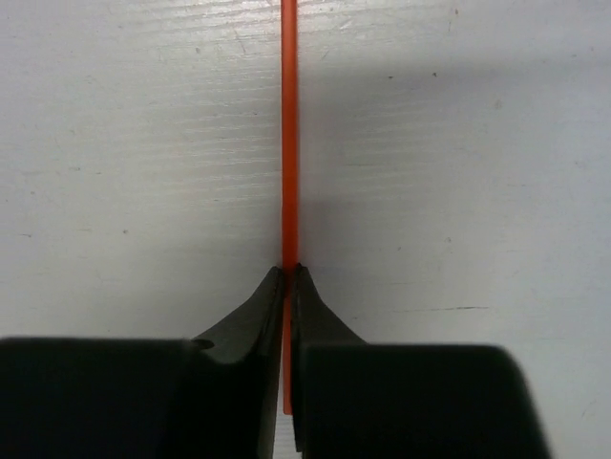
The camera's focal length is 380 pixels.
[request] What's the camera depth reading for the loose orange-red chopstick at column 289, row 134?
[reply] approximately 0.125 m
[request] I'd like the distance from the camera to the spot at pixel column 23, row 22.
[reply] approximately 0.112 m
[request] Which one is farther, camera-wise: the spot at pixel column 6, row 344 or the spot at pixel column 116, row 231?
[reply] the spot at pixel column 116, row 231
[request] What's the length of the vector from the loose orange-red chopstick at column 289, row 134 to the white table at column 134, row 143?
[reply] approximately 0.053 m
